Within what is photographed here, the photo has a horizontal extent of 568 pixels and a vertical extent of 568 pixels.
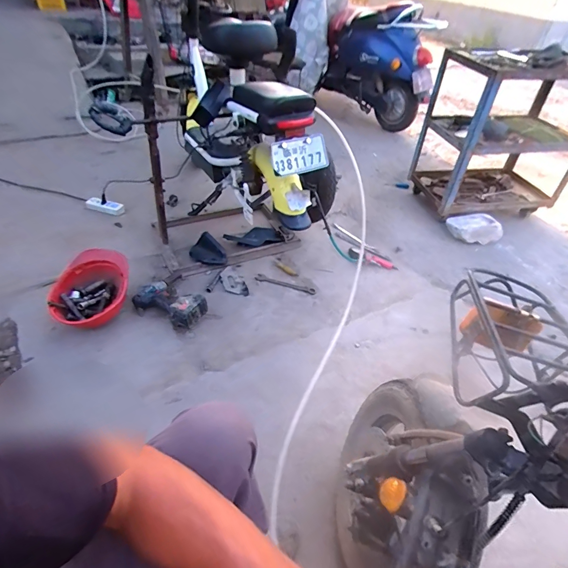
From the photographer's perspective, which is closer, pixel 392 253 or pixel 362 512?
pixel 362 512

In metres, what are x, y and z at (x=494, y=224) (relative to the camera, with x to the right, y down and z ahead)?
(0.998, -0.284, 1.765)

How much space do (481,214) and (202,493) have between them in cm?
185.4

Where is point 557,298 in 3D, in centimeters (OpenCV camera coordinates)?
(122.5, 6.4, 166.5)

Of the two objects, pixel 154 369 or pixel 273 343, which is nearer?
pixel 154 369

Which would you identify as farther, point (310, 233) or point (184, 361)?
point (310, 233)

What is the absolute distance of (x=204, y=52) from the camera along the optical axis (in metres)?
1.722

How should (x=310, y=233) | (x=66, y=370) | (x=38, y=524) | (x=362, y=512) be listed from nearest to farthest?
(x=38, y=524) → (x=362, y=512) → (x=66, y=370) → (x=310, y=233)

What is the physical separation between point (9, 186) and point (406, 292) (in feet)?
6.351

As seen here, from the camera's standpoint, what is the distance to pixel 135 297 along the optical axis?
128.3cm

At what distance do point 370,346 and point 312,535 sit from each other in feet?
2.035

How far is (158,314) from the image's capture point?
1282mm

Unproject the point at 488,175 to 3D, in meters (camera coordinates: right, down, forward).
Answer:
(1.132, -0.601, 2.059)

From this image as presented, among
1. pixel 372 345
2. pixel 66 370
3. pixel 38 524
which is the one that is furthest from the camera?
pixel 372 345

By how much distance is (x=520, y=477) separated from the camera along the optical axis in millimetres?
398

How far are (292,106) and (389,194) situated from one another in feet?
3.637

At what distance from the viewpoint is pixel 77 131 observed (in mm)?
2302

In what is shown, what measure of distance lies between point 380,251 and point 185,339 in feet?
3.274

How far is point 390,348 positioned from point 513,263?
2.991 feet

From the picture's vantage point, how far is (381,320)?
1.381 meters

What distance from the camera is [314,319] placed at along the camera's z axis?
4.480ft

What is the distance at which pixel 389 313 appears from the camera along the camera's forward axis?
1416 millimetres

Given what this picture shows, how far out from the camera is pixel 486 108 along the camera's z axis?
156.8cm
